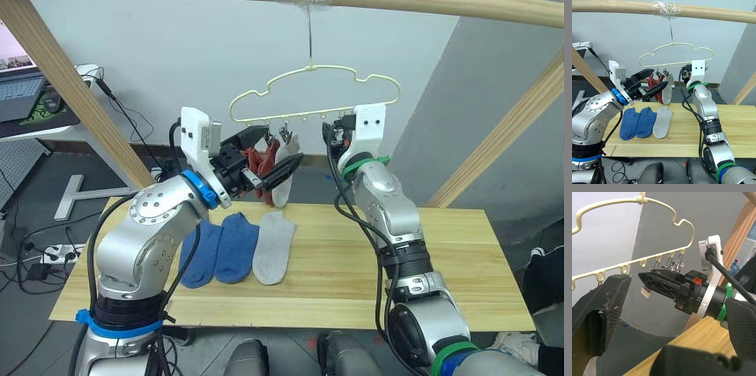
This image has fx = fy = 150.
Estimate the camera's range to the spot at (687,305). [mm] Digits only.
210
Where along the depth axis is the spot at (612,280), counting from the camera? [mm] Digits only.
82
Determine whether the spot at (581,361) is positioned at a distance of less than 50mm from the camera. Answer yes or no.
No.
What's the depth to the spot at (720,310)? [mm] Digits only.
200
how far away is the spot at (714,243) from the camera in this shot
[mm] Digits only.
190
Nearer to camera: the spot at (659,280), or the spot at (749,317)?
spot at (749,317)
